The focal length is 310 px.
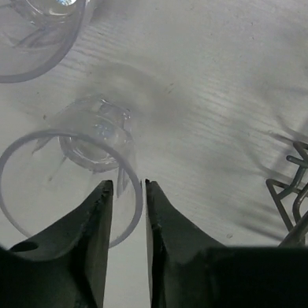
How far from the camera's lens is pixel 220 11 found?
155 mm

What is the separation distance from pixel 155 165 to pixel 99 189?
0.238 ft

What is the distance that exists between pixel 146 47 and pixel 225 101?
0.176 ft

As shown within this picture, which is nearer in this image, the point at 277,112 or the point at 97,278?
the point at 97,278

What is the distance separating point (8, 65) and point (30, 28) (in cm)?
2.6

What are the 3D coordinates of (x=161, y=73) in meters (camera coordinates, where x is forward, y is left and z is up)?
(0.172, -0.004, 0.045)

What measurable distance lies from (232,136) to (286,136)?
0.103ft

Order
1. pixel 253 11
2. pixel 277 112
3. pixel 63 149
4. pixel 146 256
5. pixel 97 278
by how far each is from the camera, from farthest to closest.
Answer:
pixel 146 256 > pixel 63 149 > pixel 277 112 > pixel 253 11 > pixel 97 278

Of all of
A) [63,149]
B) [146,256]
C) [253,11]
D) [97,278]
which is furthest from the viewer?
[146,256]

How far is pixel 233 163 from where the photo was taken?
19.7cm

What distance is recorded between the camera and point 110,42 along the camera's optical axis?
16.6cm

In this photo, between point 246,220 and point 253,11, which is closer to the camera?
point 253,11

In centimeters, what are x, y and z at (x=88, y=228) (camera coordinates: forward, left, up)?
(9.1, 2.0, -2.2)

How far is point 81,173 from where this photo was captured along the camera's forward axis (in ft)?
0.687

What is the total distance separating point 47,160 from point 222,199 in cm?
12.2

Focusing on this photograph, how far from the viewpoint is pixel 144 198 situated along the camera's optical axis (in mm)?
214

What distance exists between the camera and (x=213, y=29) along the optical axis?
0.524 ft

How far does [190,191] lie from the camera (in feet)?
0.685

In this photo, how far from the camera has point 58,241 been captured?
0.262 feet

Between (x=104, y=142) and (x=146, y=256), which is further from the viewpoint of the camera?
(x=146, y=256)

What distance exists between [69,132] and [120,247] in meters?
0.102

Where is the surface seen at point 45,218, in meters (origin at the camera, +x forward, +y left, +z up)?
(0.232, 0.083, -0.049)

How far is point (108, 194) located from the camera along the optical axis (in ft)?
0.425
